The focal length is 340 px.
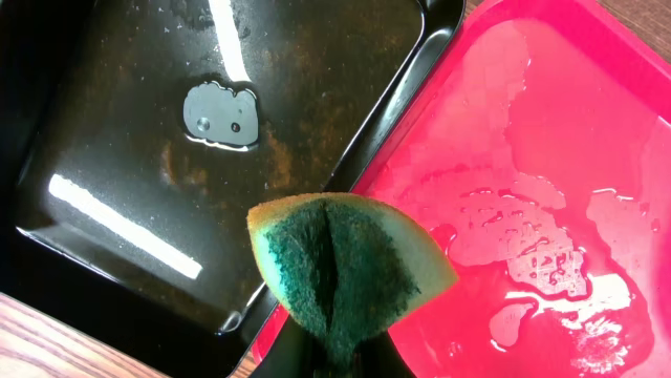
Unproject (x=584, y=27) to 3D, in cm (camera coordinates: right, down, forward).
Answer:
(14.1, -9.2, 19.2)

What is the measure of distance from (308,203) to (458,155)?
0.529ft

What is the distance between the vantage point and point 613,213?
222mm

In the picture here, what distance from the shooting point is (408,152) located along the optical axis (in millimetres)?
213

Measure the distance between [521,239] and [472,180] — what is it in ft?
0.180

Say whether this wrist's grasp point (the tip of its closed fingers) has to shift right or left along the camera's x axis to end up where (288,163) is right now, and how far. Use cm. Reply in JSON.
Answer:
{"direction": "left", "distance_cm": 2.9}

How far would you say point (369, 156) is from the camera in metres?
0.186

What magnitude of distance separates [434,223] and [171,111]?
180mm

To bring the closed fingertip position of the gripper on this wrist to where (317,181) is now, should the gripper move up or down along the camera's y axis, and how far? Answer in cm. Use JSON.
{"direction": "up", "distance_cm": 3.9}

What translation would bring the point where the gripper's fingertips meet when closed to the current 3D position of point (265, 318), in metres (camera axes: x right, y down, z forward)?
(-0.042, 0.045, 0.113)

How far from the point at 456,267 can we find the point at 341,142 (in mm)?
115

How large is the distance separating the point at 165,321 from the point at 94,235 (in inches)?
2.92

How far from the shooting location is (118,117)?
8.20 inches

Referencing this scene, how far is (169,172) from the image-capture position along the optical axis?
0.707ft

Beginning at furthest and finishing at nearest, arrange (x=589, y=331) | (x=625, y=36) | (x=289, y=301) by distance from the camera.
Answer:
(x=589, y=331)
(x=625, y=36)
(x=289, y=301)

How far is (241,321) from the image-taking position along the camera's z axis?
23.8cm

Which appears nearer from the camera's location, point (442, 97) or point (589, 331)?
point (442, 97)

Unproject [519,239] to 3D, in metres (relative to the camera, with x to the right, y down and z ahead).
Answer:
(0.122, 0.033, 0.226)

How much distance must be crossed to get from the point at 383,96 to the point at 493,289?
151mm

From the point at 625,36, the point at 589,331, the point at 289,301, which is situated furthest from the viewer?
the point at 589,331

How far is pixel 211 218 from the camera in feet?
0.729

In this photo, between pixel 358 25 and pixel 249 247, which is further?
pixel 249 247

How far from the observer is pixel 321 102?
0.206m

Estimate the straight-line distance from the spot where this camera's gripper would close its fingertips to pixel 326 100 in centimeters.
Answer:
14.1

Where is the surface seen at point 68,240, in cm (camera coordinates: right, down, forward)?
(-17.9, 3.4, 22.5)

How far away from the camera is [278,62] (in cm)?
20.1

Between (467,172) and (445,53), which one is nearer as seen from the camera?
(445,53)
